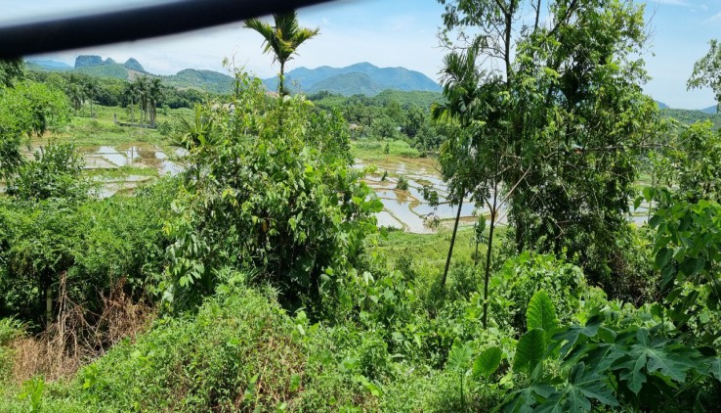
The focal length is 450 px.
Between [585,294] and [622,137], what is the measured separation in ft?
16.3

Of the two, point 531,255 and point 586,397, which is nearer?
point 586,397

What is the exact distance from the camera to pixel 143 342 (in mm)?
2836

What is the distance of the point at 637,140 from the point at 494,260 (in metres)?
3.08

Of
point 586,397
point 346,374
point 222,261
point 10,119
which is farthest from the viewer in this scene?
point 10,119

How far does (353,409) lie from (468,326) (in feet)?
4.31

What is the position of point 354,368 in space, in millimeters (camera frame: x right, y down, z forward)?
(-35, 890, 2473)

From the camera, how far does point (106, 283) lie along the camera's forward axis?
4.63 m

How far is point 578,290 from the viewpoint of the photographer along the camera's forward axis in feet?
11.9

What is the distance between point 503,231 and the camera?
978 centimetres

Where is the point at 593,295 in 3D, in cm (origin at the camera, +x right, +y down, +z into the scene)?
(206, 78, 397)

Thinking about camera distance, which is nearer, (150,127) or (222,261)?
(222,261)

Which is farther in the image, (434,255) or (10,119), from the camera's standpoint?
(434,255)

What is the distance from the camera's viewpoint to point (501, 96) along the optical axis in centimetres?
692

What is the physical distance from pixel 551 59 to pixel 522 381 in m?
6.45

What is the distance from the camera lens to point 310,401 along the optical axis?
2.23 metres

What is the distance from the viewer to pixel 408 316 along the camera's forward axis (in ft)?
11.3

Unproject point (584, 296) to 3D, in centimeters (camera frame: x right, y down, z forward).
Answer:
(189, 75, 379)

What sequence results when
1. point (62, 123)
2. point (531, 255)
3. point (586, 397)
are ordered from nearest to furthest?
1. point (586, 397)
2. point (531, 255)
3. point (62, 123)

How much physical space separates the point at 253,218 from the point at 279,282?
52cm

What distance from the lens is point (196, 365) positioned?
2406mm

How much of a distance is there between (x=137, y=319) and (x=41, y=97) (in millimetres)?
4571

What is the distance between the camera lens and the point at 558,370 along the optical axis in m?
2.05
